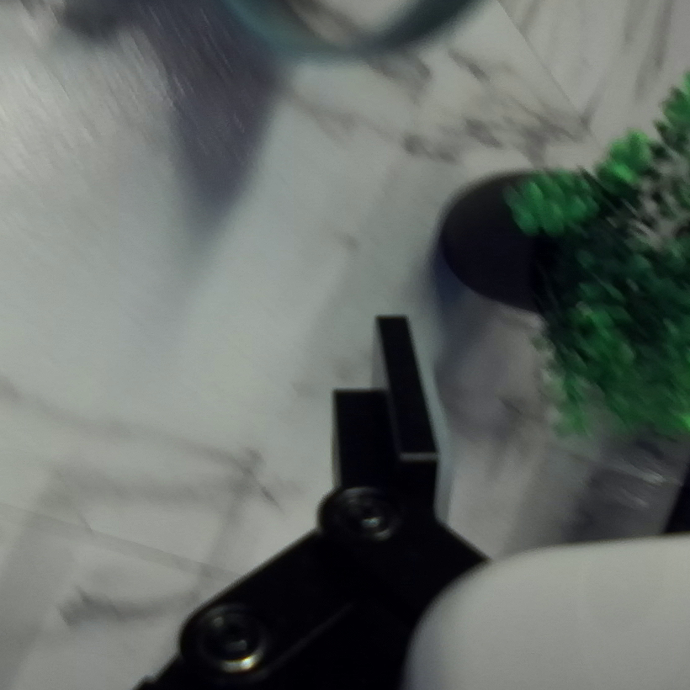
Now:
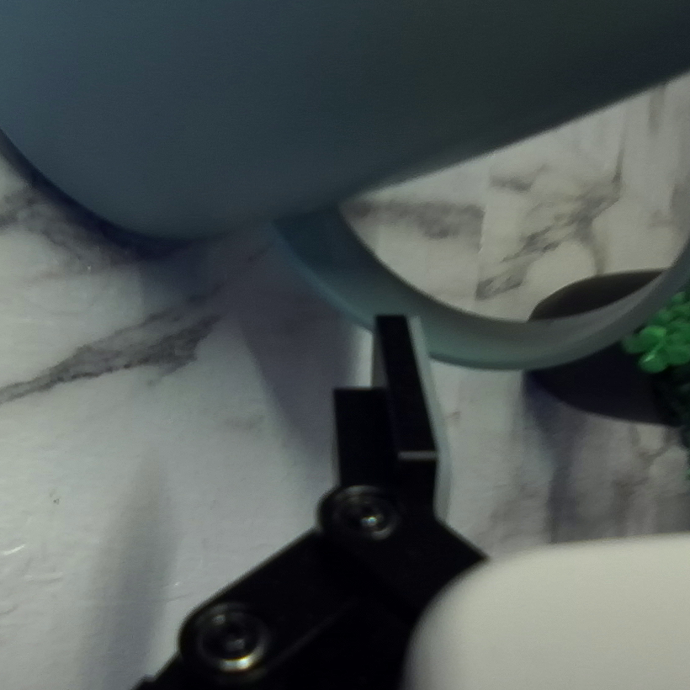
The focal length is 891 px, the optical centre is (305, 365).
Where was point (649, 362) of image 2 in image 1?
[524, 220]
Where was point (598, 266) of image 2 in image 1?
hidden
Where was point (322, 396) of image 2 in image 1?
[221, 147]
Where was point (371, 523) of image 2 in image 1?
on the gripper
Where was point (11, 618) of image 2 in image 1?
out of view
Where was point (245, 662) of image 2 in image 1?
on the gripper
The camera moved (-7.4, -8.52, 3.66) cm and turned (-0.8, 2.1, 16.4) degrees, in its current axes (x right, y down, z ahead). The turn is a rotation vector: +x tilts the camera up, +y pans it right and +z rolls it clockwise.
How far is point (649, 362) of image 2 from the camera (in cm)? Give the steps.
Match in image 1: (524, 220)
Lens distortion: small
Corrected for the turn = (524, 220) rotated by (0.8, -2.1, -16.4) degrees = (439, 157)
Shift in x = 439 - 649 = -210 px
Pixels from centre = 439 - 305 = 134 px
Depth = (focal length * move right - pixels from centre * move ahead) / shift = (891 * (-7.4) - 134 * 3.66) / (-210) = (-6593.4 - 490.44) / (-210) = -7083.84 / (-210) = 33.7 cm
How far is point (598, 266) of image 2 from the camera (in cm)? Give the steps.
Match in image 1: hidden, so can't triangulate
Estimated depth: about 46.9 cm
